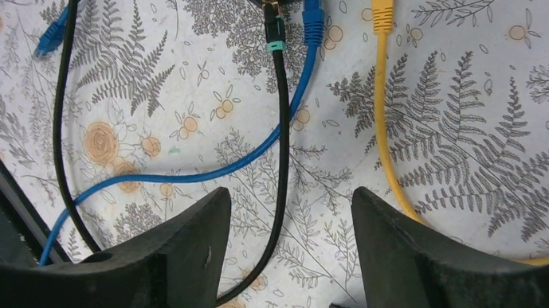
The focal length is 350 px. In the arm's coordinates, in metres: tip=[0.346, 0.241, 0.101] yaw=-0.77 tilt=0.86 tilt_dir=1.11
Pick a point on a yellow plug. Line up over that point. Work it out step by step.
Yellow plug: at (382, 5)
Where the gripper would land: (338, 168)
Error right in the image ≈ 0.030 m
Error up in the image ≈ 0.101 m
Image right, in the arm's axes = (cos(yaw), sin(yaw)) = (cos(-0.77), sin(-0.77)) = (0.718, -0.696)
Image up, in the arm's axes = (-sin(yaw), cos(yaw)) = (0.696, 0.718)
Move = error right × image right + error up × image up = 0.030 × (0.718, -0.696) + 0.101 × (0.696, 0.718) = (0.092, 0.052) m
Goal = tip + move = (0.346, 0.241) + (0.092, 0.052) = (0.438, 0.293) m
Length of the move = √(0.092² + 0.052²) = 0.106 m
Lined up before moving (within 0.02 m)? 0.106 ≥ 0.02, so no
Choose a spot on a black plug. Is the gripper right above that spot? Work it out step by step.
Black plug: at (272, 29)
Where the gripper would land: (338, 168)
Error right in the image ≈ -0.039 m
Error up in the image ≈ 0.093 m
Image right, in the arm's axes = (cos(yaw), sin(yaw)) = (cos(-0.77), sin(-0.77)) = (0.718, -0.696)
Image up, in the arm's axes = (-sin(yaw), cos(yaw)) = (0.696, 0.718)
Move = error right × image right + error up × image up = -0.039 × (0.718, -0.696) + 0.093 × (0.696, 0.718) = (0.037, 0.094) m
Goal = tip + move = (0.346, 0.241) + (0.037, 0.094) = (0.383, 0.335) m
Length of the move = √(0.037² + 0.094²) = 0.101 m
Lined up (within 0.02 m)? 0.101 ≥ 0.02, so no
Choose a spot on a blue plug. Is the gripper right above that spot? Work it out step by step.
Blue plug: at (313, 14)
Where the gripper would land: (338, 168)
Error right in the image ≈ -0.012 m
Error up in the image ≈ 0.100 m
Image right, in the arm's axes = (cos(yaw), sin(yaw)) = (cos(-0.77), sin(-0.77)) = (0.718, -0.696)
Image up, in the arm's axes = (-sin(yaw), cos(yaw)) = (0.696, 0.718)
Move = error right × image right + error up × image up = -0.012 × (0.718, -0.696) + 0.100 × (0.696, 0.718) = (0.061, 0.080) m
Goal = tip + move = (0.346, 0.241) + (0.061, 0.080) = (0.407, 0.321) m
Length of the move = √(0.061² + 0.080²) = 0.101 m
Lined up (within 0.02 m)? 0.101 ≥ 0.02, so no
